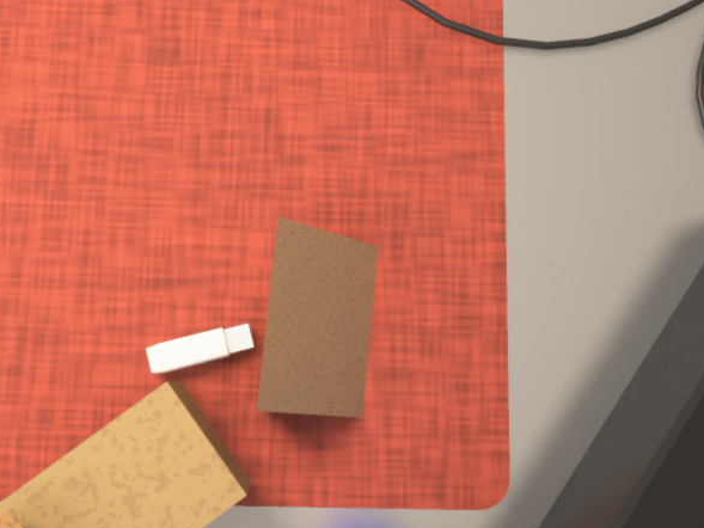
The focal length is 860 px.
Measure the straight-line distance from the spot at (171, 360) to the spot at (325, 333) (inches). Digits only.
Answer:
3.3
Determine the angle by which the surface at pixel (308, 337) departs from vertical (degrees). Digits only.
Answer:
44
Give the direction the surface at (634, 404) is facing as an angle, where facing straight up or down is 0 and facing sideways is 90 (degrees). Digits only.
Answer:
90
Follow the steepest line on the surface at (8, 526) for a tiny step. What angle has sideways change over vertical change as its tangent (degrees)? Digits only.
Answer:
47
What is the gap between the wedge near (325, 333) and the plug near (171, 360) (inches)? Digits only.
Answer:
0.3
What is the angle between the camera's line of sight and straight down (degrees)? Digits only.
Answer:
9
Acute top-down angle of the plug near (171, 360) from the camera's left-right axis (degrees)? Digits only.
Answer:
15
